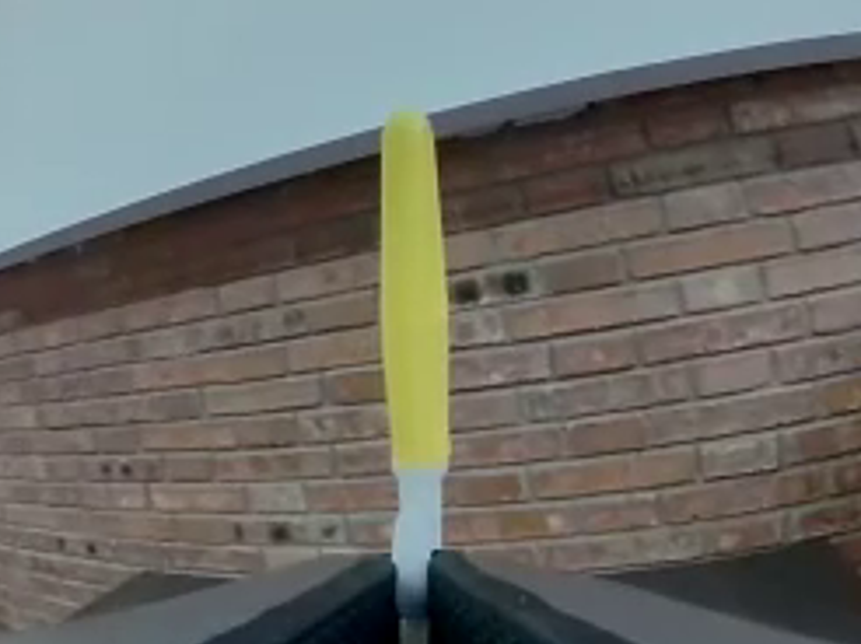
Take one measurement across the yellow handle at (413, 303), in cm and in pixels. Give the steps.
Actual size ≈ 8.3 cm
Opposite edges: (409, 113), (418, 466)
Apparent size = sqrt((418 - 409)^2 + (466 - 113)^2) = 353 px
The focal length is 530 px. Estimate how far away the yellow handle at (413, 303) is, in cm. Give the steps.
Distance from the camera = focal length * actual size / apparent size = 530 * 8.3 / 353 = 12.5 cm
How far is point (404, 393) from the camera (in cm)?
11.9
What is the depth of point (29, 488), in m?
1.002
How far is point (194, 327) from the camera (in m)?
0.879
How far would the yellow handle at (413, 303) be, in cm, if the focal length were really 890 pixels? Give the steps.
Distance from the camera = focal length * actual size / apparent size = 890 * 8.3 / 353 = 20.9 cm
